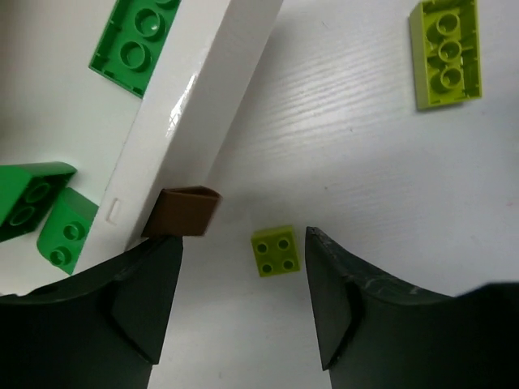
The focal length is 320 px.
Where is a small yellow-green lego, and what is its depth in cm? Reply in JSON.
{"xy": [274, 251], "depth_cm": 23.5}
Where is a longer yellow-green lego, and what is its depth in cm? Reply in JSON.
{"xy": [446, 53], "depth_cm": 19.9}
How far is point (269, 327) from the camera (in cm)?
26.6
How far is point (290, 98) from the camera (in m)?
0.234
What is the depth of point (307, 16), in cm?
22.4
